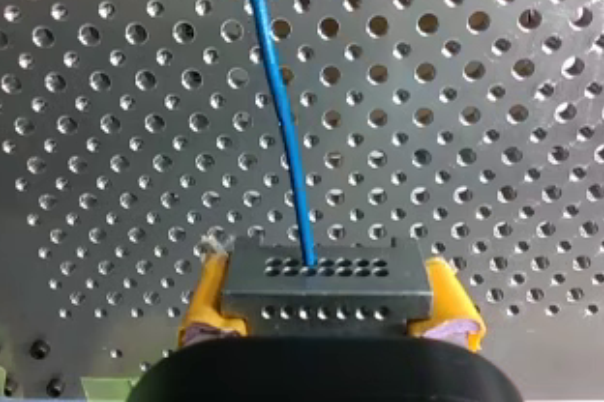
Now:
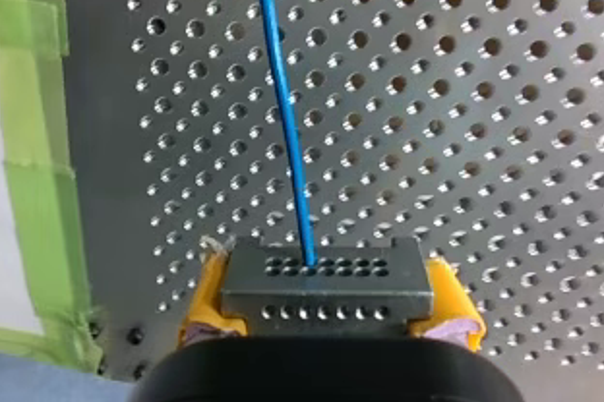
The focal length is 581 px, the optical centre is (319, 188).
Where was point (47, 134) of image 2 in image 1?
out of view
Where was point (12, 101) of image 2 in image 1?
out of view
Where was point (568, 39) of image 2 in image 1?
out of view
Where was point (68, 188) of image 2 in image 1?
out of view
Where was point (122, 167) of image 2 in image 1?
out of view
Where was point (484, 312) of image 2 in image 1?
hidden
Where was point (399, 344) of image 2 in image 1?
on the gripper
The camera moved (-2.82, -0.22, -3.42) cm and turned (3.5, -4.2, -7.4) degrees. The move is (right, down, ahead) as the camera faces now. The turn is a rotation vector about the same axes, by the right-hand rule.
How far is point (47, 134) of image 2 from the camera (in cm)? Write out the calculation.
Same point in image 1: out of view, so can't triangulate
Depth ≈ 31.5 cm
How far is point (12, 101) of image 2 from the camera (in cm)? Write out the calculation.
Same point in image 1: out of view, so can't triangulate
Depth ≈ 30.9 cm
